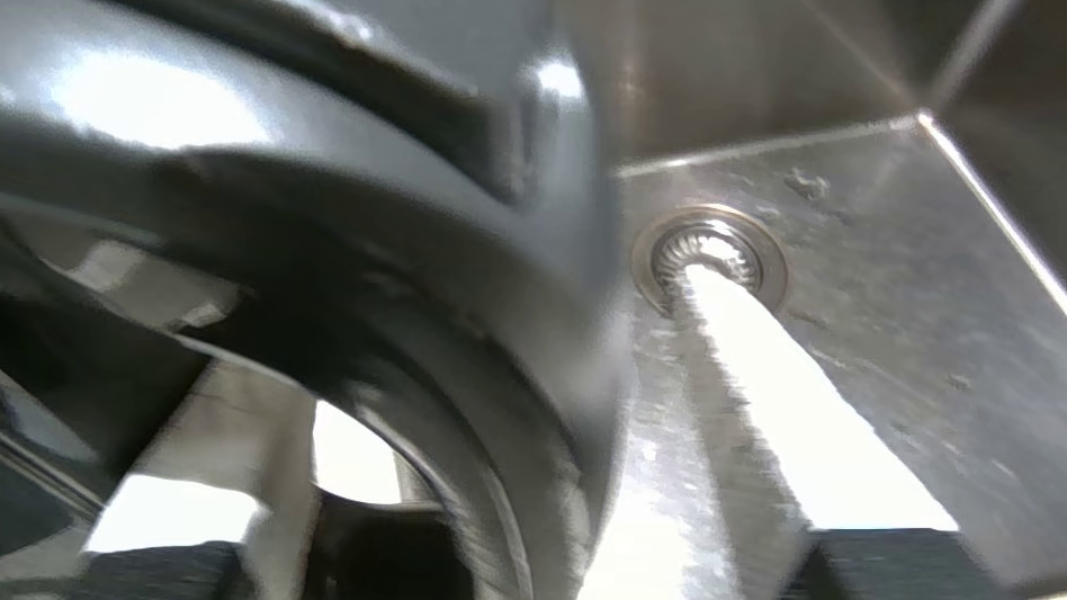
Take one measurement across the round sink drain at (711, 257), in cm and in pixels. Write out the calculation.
True size ≈ 11.7 cm
Opposite edges: (632, 259), (782, 256)
Size in pixels = sqrt((782 - 632)^2 + (259 - 256)^2) = 150 px
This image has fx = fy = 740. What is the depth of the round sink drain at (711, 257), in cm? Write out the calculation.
Depth = focal length * true size / size in pixels = 740 * 11.7 / 150 = 57.7 cm
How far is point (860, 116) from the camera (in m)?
0.611
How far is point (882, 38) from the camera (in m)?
0.547
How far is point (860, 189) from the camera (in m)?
0.592
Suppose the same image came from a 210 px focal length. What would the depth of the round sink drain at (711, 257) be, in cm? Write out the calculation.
Depth = focal length * true size / size in pixels = 210 * 11.7 / 150 = 16.4 cm
